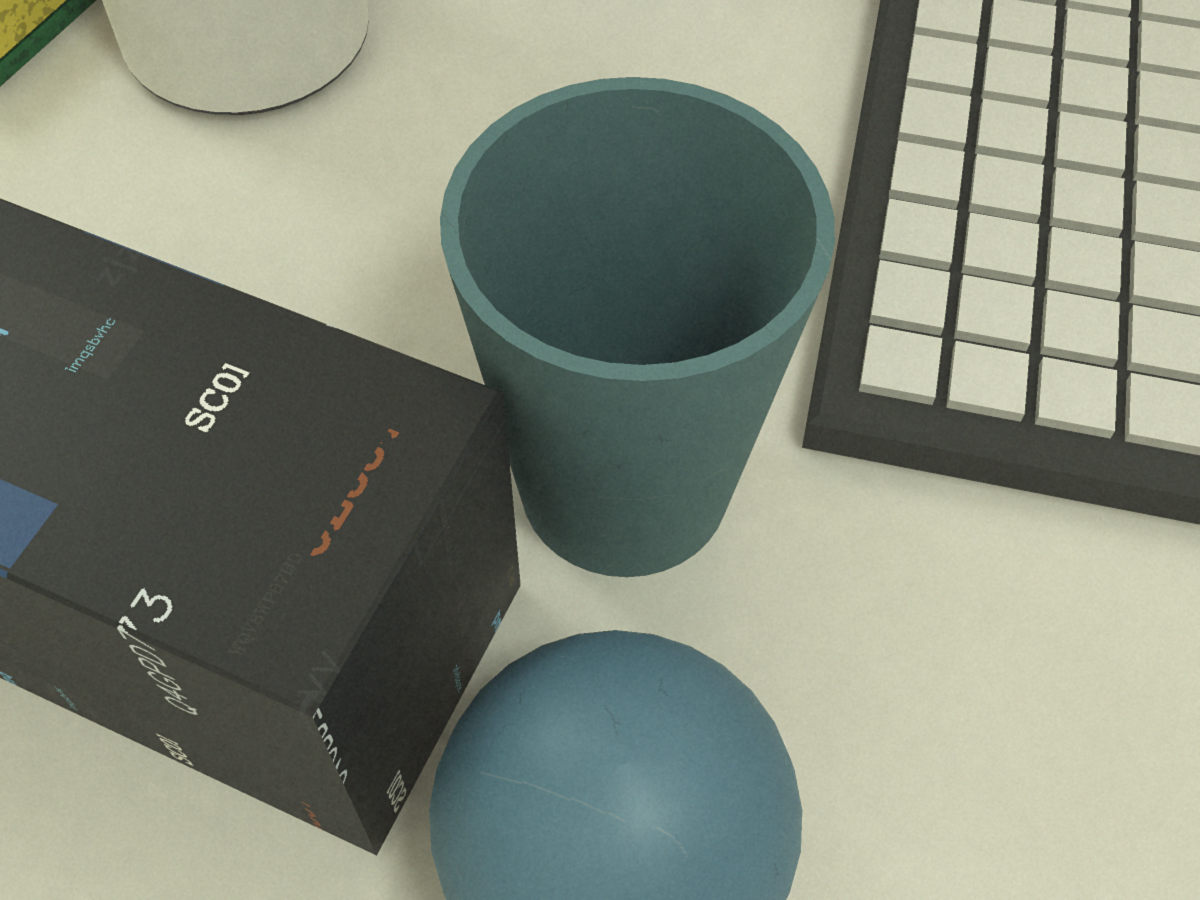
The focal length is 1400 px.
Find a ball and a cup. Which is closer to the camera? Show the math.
Ball: pixel (615, 780), depth ≈ 20.9 cm
Cup: pixel (637, 278), depth ≈ 28.5 cm
Depths: 20.9 < 28.5
Closer to the camera: ball
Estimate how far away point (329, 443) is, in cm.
22.5
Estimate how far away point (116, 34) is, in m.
0.357
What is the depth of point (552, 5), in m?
0.388
